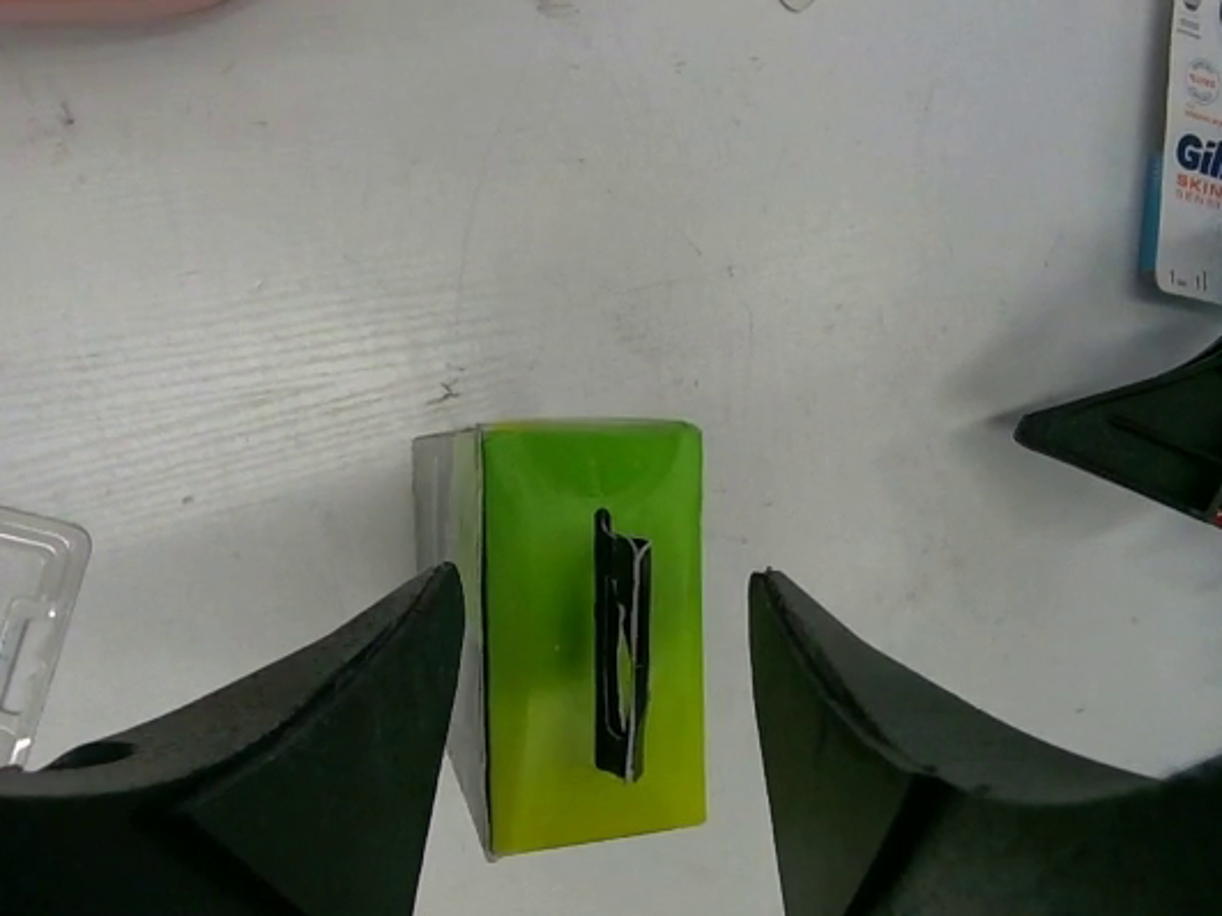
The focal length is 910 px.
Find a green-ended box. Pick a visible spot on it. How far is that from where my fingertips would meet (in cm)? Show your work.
Where the fingertips would meet: pixel (609, 584), depth ≈ 14.9 cm
Green-ended box: pixel (564, 521), depth ≈ 19.2 cm
Ahead = object depth - fingertip depth = 19.2 - 14.9 = 4.3 cm
Right of the fingertips ≈ -1.1 cm
Down from the fingertips ≈ -0.8 cm
Total distance = √(ahead² + right² + down²) = √(4.3² + (-1.1)² + (-0.8)²) = 4.5 cm
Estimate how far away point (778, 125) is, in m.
0.415
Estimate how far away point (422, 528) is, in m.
0.350
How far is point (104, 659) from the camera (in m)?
0.340
